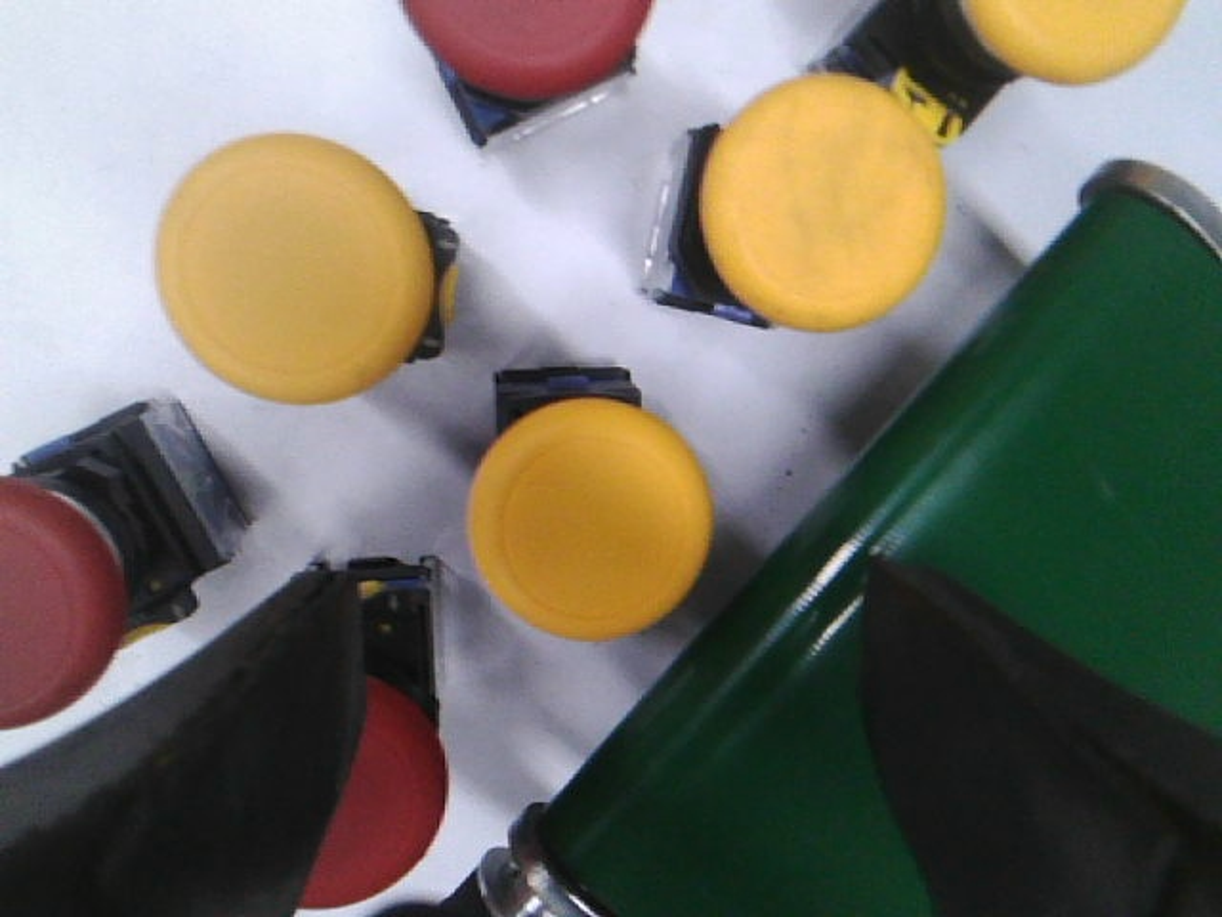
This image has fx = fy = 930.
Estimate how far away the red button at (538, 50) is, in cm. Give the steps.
True size ≈ 2.8 cm
Edges: (434, 50), (631, 50)
Apparent size = 631 - 434 = 197 px
Distance = focal length * true size / apparent size = 930 * 2.8 / 197 = 13.2 cm
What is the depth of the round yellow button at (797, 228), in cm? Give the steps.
True size ≈ 3.7 cm
Edges: (735, 292), (910, 116)
Apparent size = sqrt((910 - 735)^2 + (292 - 116)^2) = 248 px
Distance = focal length * true size / apparent size = 930 * 3.7 / 248 = 13.9 cm
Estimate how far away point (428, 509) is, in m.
0.217
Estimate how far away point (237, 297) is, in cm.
13.3
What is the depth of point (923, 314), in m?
0.225
